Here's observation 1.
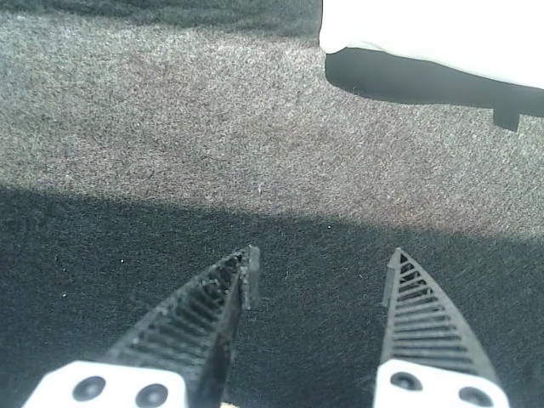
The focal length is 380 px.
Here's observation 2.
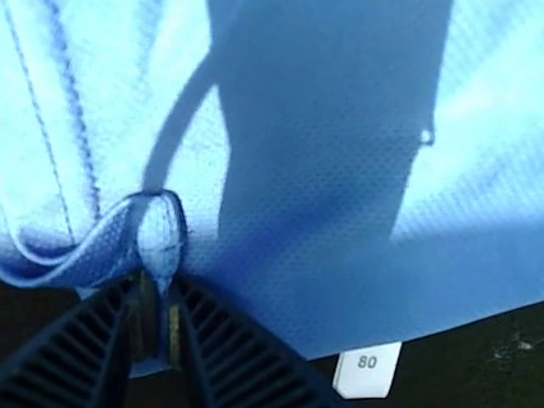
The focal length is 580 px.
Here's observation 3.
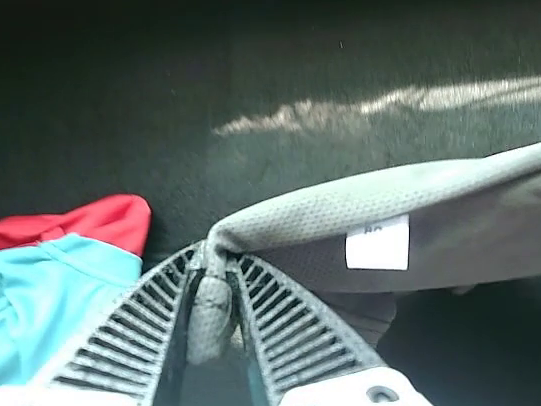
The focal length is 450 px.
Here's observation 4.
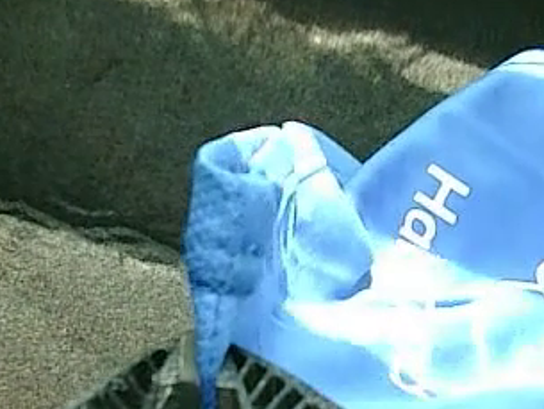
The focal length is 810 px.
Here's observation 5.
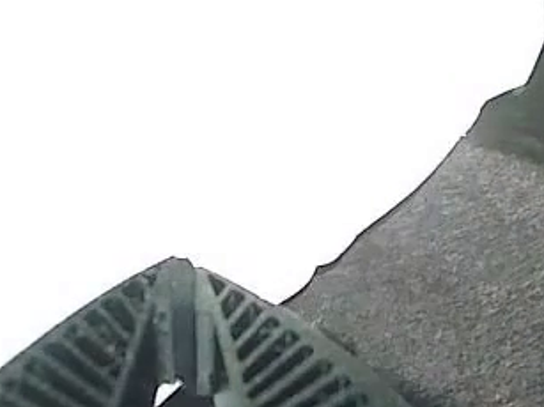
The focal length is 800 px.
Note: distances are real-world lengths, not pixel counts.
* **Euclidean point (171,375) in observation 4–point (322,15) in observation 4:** 25.6 cm
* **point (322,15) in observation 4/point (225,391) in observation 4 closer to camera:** point (225,391) in observation 4
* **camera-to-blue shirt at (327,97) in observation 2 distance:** 11.5 cm
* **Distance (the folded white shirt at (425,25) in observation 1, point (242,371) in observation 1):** 20.0 cm
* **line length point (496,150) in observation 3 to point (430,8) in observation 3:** 12.5 cm
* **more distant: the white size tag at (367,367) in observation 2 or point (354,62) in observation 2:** the white size tag at (367,367) in observation 2
